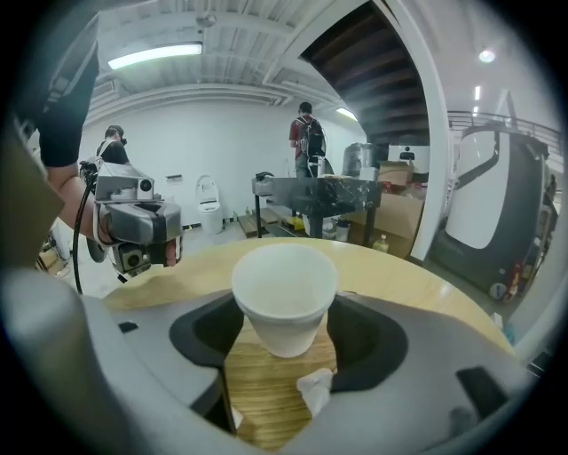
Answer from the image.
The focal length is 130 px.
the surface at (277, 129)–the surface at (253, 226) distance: 219 centimeters
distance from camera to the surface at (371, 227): 74 centimeters
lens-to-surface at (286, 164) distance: 293 centimeters
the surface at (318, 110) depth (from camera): 281 centimeters
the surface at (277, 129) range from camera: 258 centimeters
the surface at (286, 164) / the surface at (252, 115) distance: 128 centimeters
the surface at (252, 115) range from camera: 227 centimeters
